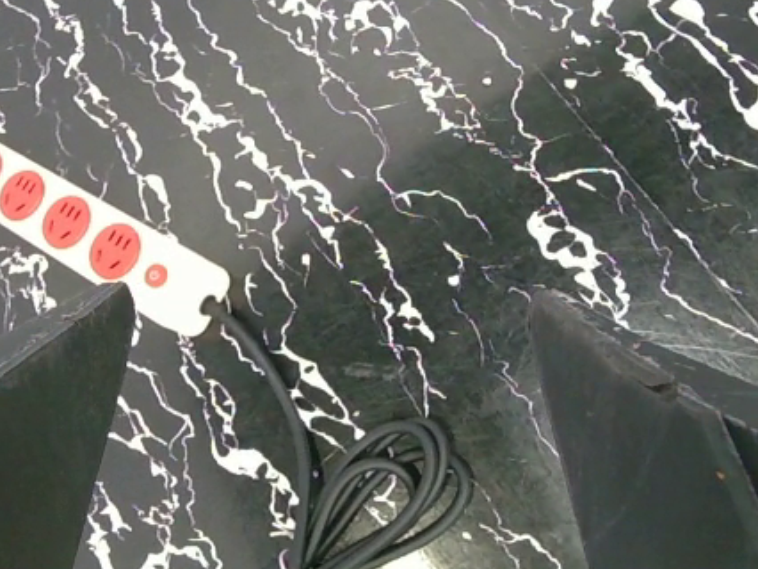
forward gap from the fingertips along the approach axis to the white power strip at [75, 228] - 7.7 in
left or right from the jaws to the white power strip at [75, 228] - left
